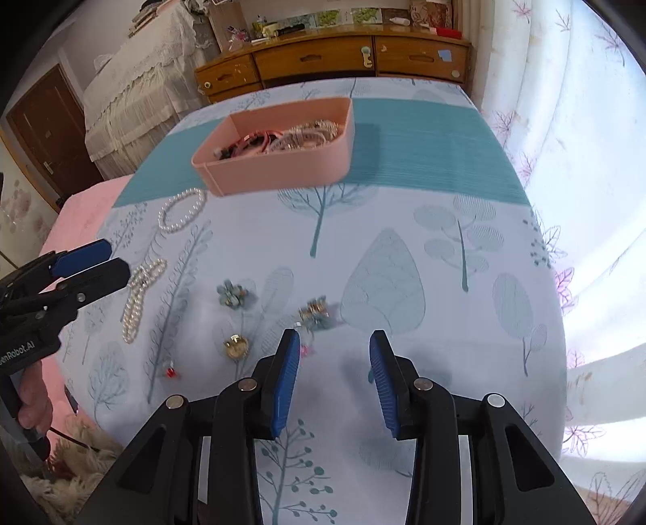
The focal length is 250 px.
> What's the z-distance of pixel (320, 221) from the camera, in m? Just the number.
0.212
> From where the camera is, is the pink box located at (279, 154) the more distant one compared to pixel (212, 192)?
Nope.
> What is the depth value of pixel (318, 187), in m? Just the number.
0.233
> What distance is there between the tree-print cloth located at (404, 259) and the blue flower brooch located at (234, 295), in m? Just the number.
0.137
